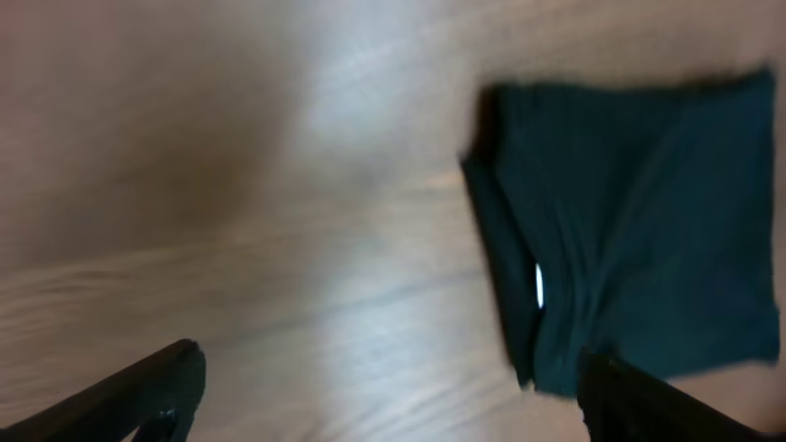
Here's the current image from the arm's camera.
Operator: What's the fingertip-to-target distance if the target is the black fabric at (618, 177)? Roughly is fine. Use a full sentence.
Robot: Measured from the fingertips, the black fabric is 24 centimetres away.
